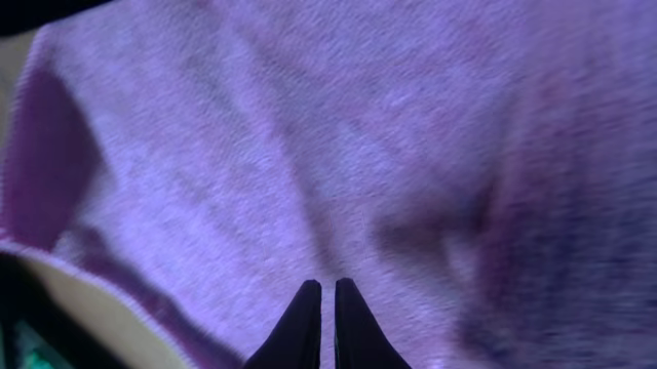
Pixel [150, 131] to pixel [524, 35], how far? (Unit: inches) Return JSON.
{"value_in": 5}

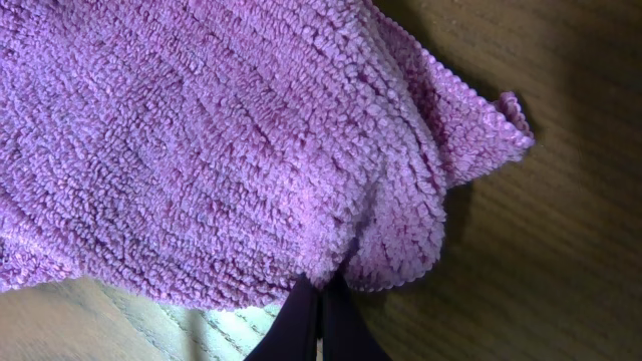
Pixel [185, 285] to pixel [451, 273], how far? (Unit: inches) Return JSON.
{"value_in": 3}

